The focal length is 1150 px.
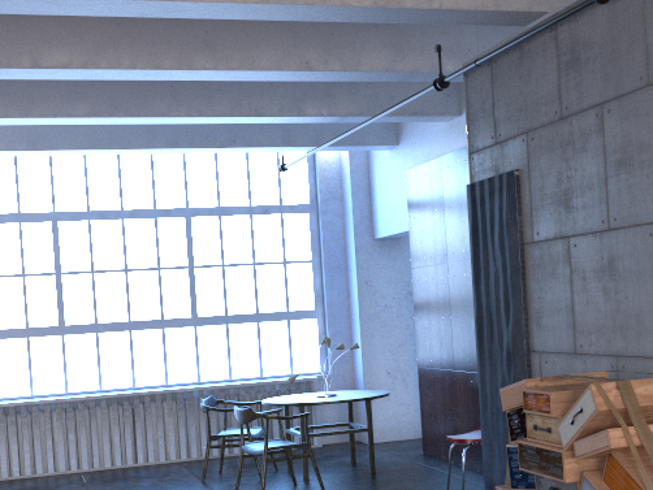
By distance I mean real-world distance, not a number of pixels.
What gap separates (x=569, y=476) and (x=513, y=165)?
281 centimetres

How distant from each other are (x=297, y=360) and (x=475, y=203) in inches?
263

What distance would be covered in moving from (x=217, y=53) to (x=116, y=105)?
6.80 feet

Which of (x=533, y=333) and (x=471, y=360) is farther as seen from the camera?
(x=471, y=360)

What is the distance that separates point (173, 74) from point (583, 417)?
477 centimetres

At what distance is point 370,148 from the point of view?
43.3ft

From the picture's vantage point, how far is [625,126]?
604cm

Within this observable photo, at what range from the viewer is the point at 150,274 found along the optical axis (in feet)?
45.9

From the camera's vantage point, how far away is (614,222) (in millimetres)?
6186

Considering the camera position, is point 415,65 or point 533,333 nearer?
point 533,333

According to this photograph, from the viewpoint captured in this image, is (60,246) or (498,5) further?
(60,246)

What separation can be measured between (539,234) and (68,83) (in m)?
4.90

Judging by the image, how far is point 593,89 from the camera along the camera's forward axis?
6370 mm

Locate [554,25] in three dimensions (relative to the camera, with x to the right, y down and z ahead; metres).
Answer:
(1.35, -1.30, 6.81)

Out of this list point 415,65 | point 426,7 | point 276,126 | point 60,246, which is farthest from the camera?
point 60,246

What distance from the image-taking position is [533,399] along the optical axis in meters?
5.43

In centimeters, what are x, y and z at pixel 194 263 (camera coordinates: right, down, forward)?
(-158, 23, 1412)

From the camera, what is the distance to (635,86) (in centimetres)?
593

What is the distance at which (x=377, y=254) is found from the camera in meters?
14.2

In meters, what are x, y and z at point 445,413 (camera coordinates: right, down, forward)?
(1.24, 1.76, 11.85)

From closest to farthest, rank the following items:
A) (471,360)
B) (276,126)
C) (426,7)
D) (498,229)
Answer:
(426,7), (498,229), (471,360), (276,126)

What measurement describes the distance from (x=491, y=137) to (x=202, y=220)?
6898 mm

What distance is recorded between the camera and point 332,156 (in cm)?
1452
